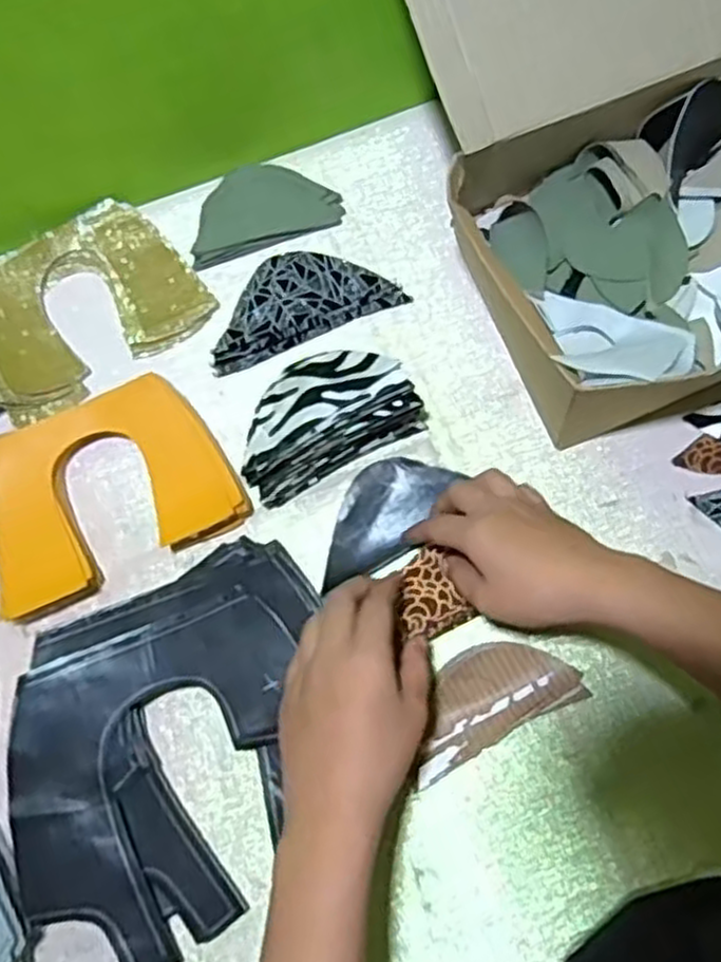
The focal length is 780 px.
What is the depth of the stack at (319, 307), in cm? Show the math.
Edges: (211, 366), (401, 288)
Physical span ≈ 15.7 cm
Apparent span = √((401 − 211)² + (366 − 288)²) = 205 px
Distance from the camera = focal length × physical span / apparent span = 780 × 15.7 / 205 = 59.7 cm
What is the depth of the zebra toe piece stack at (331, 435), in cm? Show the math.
Edges: (241, 474), (413, 383)
Physical span ≈ 13.1 cm
Apparent span = √((413 − 241)² + (474 − 383)²) = 195 px
Distance from the camera = focal length × physical span / apparent span = 780 × 13.1 / 195 = 52.4 cm
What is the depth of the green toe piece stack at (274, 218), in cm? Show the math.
Edges: (191, 250), (342, 200)
Physical span ≈ 12.8 cm
Apparent span = √((342 − 191)² + (250 − 200)²) = 159 px
Distance from the camera = focal length × physical span / apparent span = 780 × 12.8 / 159 = 62.8 cm
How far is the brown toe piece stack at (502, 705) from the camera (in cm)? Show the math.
Edges: (416, 787), (587, 688)
Physical span ≈ 12.3 cm
Apparent span = √((587 − 416)² + (787 − 688)²) = 198 px
Distance from the camera = focal length × physical span / apparent span = 780 × 12.3 / 198 = 48.5 cm
